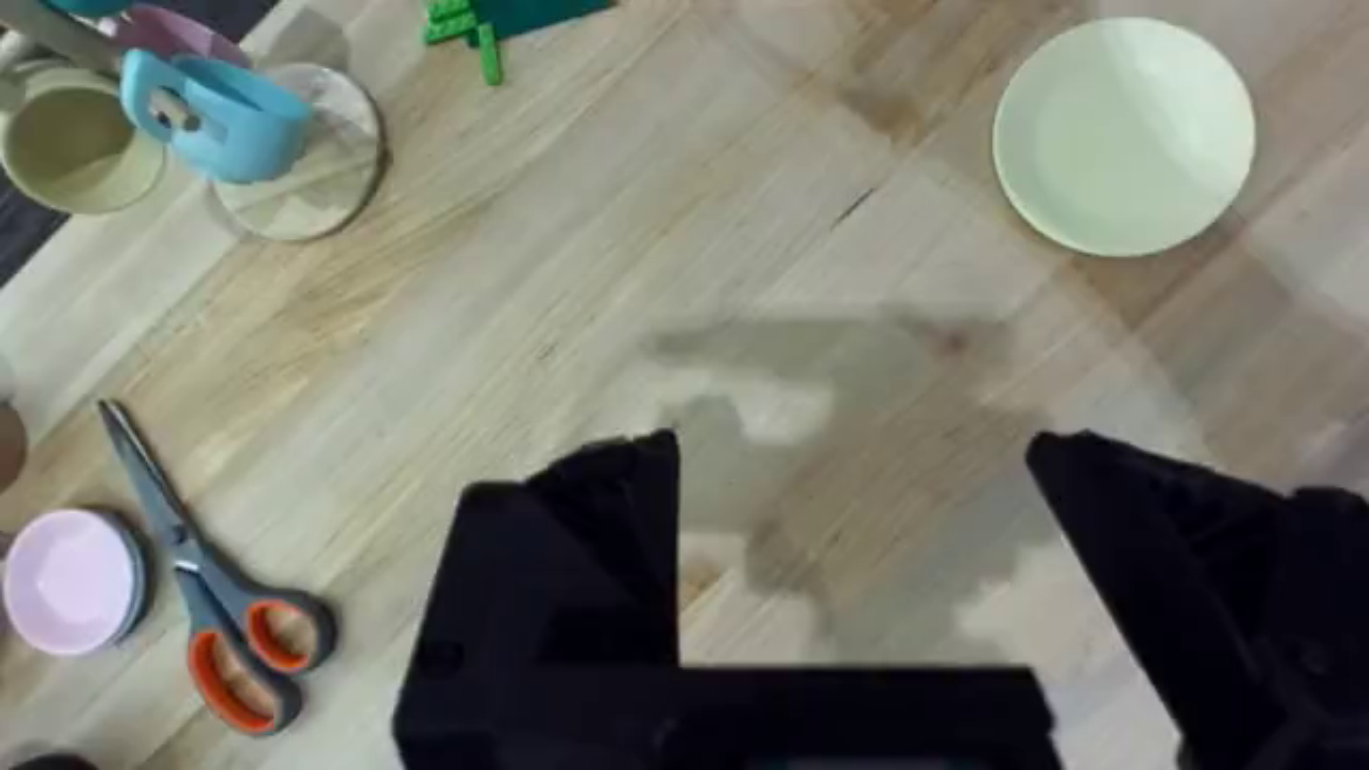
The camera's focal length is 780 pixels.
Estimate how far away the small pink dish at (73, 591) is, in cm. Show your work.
Actual size ≈ 7.9 cm
Edges: (72, 510), (72, 655)
Size in pixels = 655 - 510 = 145 px
Distance from the camera = focal length * actual size / size in pixels = 780 * 7.9 / 145 = 42.5 cm
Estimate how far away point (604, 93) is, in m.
0.42
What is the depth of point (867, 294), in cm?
38.9
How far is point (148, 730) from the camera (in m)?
0.43
